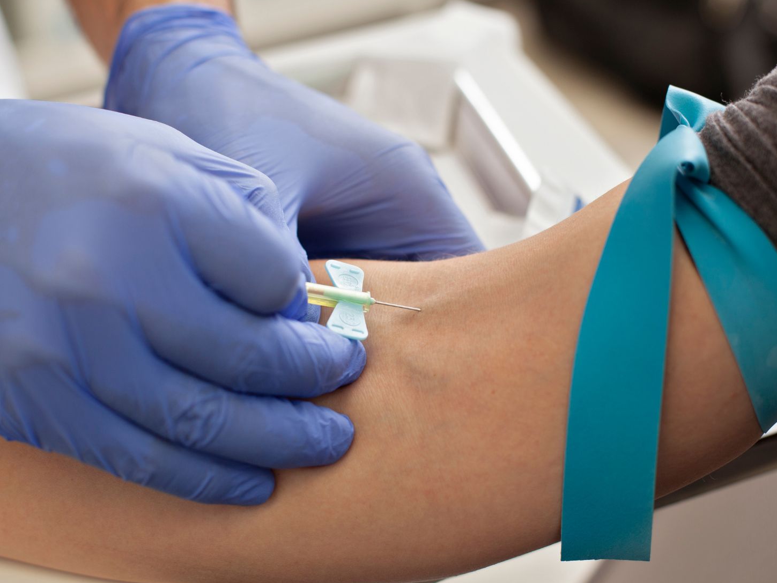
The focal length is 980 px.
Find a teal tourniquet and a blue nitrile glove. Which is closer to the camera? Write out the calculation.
Teal tourniquet: pixel (643, 324), depth ≈ 24.7 cm
Blue nitrile glove: pixel (286, 138), depth ≈ 33.0 cm
Compare the depths: 24.7 < 33.0
Closer to the camera: teal tourniquet
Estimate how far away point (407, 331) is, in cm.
29.2
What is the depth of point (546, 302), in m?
0.267
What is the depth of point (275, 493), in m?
0.279
